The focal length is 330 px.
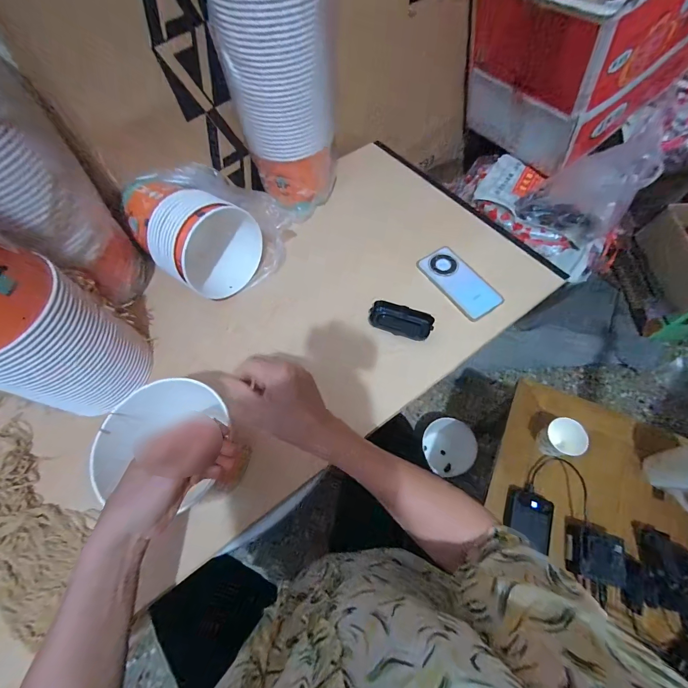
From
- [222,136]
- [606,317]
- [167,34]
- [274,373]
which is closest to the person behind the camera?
[274,373]

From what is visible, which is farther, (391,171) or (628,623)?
(391,171)

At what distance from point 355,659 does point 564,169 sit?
1.13 m

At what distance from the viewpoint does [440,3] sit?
0.82 m

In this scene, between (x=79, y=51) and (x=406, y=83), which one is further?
(x=406, y=83)

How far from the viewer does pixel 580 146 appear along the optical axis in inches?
36.01

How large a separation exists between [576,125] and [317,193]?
2.197 feet

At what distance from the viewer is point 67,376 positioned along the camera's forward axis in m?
0.45

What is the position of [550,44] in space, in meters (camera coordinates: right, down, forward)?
(0.461, -0.668, 0.742)

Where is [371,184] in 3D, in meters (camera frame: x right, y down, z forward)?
(0.082, -0.481, 1.005)

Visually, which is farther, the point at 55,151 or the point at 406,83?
the point at 406,83

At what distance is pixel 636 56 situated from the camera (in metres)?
0.73

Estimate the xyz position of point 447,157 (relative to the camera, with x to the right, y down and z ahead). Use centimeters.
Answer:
(34.7, -62.5, 111.8)

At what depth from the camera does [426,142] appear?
1.06m

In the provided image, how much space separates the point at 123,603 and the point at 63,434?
31.8cm

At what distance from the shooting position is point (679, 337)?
125.7 centimetres

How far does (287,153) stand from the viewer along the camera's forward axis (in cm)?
65.3

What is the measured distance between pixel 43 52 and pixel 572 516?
3.875 ft

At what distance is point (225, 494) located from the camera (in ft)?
1.56

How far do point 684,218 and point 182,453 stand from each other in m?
1.68

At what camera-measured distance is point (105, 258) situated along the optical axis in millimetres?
556

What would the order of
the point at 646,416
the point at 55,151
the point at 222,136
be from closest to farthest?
the point at 55,151 < the point at 222,136 < the point at 646,416

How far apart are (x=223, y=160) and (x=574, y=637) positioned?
0.88 metres
